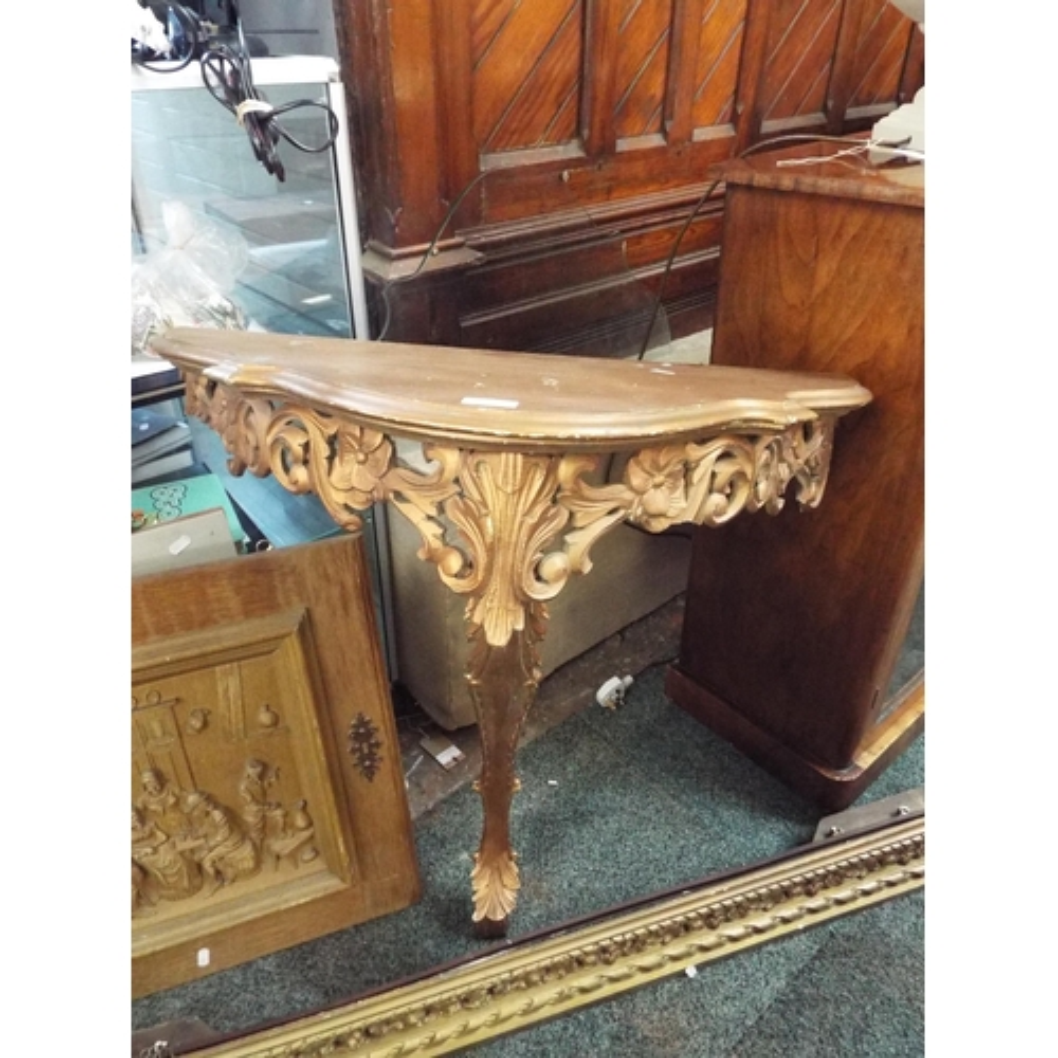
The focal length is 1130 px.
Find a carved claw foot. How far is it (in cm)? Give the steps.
Pixel: (494, 891)
Opposite edges: (489, 938), (498, 853)
Apparent span = √((498 - 489)² + (938 - 853)²) = 85 px
True span ≈ 12.8 cm
Distance from the camera = focal length × true span / apparent span = 1130 × 12.8 / 85 = 170.2 cm
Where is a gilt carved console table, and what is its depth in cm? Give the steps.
Pixel: (508, 481)
Opposite edges: (191, 411), (819, 500)
Apparent span = √((819 - 191)² + (500 - 411)²) = 634 px
True span ≈ 72.2 cm
Distance from the camera = focal length × true span / apparent span = 1130 × 72.2 / 634 = 128.7 cm
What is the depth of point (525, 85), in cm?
192.2
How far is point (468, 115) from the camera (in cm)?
185.5
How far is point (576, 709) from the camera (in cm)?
222.6
